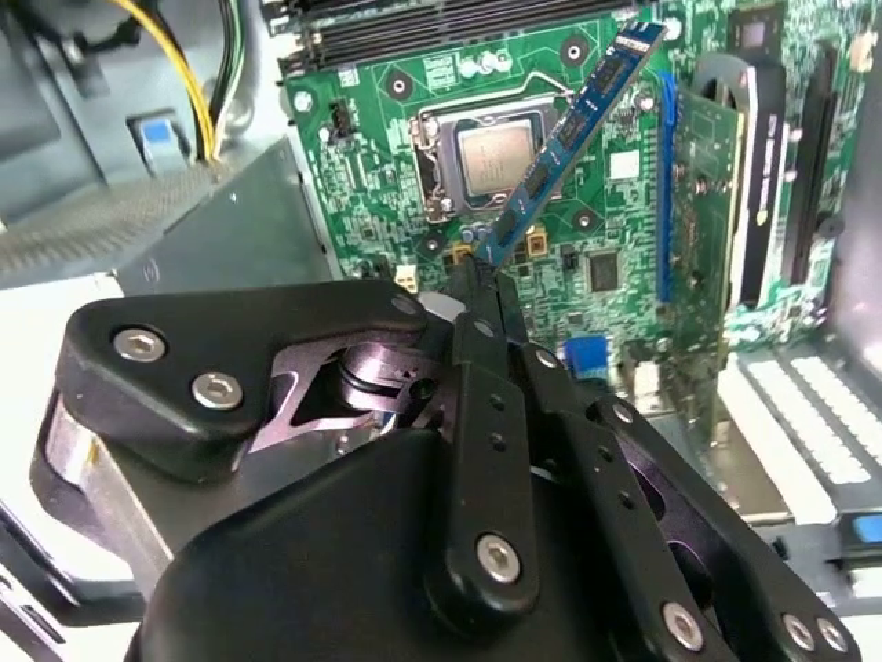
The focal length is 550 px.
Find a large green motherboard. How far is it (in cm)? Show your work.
Location: (418, 138)
Opposite edges: (314, 195), (841, 195)
Size in the image = 841 - 314 = 527 px
Real size ≈ 24.8 cm
Depth = focal length * real size / size in the image = 550 * 24.8 / 527 = 25.9 cm
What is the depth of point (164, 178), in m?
0.227
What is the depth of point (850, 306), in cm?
26.4
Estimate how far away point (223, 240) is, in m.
0.184
